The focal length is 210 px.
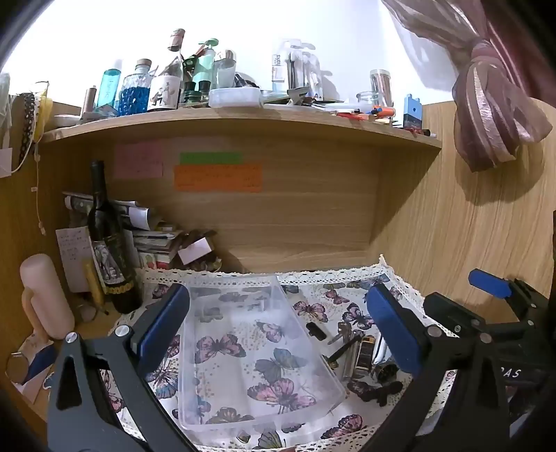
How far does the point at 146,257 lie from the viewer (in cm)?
37.0

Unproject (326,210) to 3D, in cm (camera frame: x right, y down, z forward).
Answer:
(12.4, -3.8, 53.1)

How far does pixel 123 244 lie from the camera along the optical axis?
31.3 centimetres

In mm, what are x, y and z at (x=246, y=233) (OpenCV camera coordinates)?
(-76, 19, 514)

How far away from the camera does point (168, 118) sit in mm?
224

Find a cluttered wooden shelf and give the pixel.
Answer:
(243, 121)

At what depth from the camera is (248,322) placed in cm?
34.7

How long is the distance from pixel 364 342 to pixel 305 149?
0.421 meters

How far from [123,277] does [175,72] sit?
36.3 cm

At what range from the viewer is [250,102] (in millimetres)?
223

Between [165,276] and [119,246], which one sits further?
[165,276]

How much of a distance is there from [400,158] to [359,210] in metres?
0.182

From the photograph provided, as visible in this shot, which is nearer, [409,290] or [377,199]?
[409,290]

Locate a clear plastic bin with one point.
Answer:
[250,351]

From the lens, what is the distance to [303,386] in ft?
0.737

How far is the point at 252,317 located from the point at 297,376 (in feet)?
0.475

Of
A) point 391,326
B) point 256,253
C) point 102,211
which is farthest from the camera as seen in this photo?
point 256,253

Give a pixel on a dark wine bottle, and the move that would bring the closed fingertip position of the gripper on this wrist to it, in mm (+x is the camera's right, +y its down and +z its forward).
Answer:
[107, 243], offset (-291, -4, 147)

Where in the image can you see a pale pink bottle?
[45, 296]

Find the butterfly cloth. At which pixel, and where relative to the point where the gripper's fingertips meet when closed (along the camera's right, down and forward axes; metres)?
[351,306], offset (0.152, 0.134, 0.272)

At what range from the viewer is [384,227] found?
1.659ft

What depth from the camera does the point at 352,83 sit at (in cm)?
45.2
